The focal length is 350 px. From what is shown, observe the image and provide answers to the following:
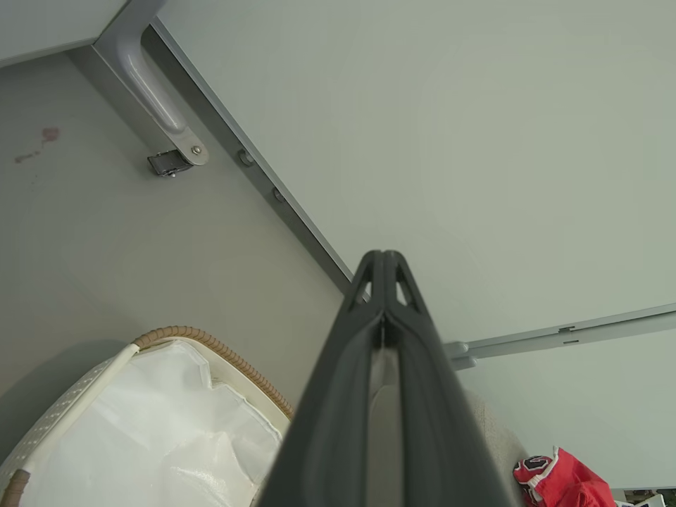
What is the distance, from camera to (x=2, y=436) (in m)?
0.360

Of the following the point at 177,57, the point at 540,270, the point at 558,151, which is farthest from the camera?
the point at 540,270

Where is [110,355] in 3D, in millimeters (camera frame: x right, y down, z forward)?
(-287, 129, 461)

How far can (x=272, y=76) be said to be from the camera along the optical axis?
0.567 metres

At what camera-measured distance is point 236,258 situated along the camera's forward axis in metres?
0.665

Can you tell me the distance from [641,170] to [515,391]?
0.718m

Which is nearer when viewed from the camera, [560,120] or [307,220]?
[560,120]

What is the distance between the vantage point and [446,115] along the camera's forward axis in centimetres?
52.8

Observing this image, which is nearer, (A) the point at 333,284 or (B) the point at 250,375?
(B) the point at 250,375

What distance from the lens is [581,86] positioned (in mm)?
444

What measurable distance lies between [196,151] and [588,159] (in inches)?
24.79

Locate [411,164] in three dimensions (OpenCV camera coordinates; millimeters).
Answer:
(133, -161, 601)

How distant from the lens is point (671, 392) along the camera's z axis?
798mm

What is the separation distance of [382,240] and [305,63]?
367mm

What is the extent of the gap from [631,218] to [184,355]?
0.727 meters

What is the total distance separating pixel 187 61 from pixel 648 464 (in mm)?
1751

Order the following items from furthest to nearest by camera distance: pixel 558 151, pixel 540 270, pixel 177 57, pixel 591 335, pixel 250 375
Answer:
1. pixel 591 335
2. pixel 540 270
3. pixel 177 57
4. pixel 558 151
5. pixel 250 375

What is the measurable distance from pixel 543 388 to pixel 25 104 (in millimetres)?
1232

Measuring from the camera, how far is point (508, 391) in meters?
0.970

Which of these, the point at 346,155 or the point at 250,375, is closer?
the point at 250,375

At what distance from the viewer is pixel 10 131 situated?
0.434 m

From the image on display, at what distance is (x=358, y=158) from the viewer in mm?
622

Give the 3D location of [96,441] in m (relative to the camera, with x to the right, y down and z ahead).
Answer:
(-0.245, 0.191, 0.367)
